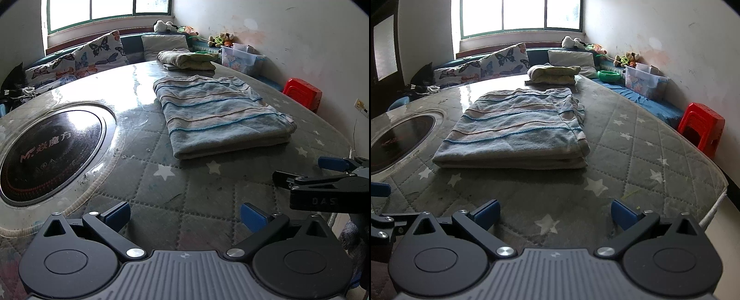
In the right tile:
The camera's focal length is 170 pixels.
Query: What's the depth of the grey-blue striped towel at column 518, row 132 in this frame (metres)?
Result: That's 0.208 m.
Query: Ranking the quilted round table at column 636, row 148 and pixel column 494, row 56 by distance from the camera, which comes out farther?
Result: Pixel column 494, row 56 is the more distant one.
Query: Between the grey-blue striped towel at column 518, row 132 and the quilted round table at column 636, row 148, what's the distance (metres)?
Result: Estimated: 0.175 m.
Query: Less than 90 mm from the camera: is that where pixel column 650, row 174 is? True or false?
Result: false
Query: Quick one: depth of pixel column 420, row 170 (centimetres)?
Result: The camera is 19.6 cm from pixel column 420, row 170.
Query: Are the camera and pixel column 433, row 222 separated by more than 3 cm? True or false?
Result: true
